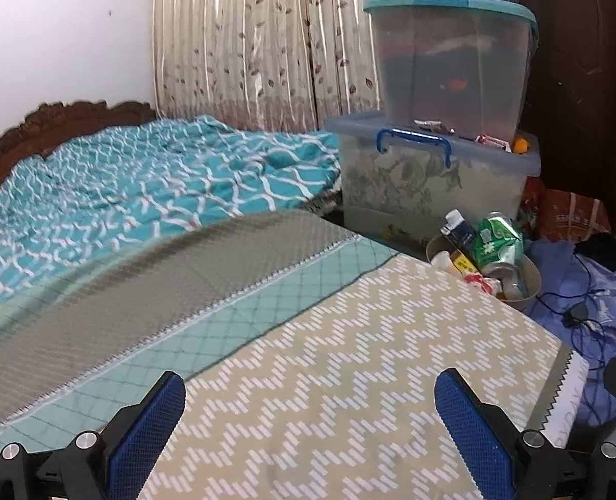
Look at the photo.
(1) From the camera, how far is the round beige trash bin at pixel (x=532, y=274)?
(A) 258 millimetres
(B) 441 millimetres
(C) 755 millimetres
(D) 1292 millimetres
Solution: (B) 441 millimetres
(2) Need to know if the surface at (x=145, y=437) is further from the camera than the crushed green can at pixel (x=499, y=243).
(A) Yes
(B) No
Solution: (B) No
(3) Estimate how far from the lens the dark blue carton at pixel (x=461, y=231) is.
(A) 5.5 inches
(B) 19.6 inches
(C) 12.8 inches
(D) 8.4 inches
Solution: (B) 19.6 inches
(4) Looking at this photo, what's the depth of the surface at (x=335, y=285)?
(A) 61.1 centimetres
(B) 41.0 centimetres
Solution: (B) 41.0 centimetres
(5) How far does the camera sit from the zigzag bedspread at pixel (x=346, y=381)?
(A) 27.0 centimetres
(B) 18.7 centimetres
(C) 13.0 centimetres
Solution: (A) 27.0 centimetres
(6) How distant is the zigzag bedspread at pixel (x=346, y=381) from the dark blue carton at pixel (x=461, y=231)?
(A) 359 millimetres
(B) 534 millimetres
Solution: (A) 359 millimetres
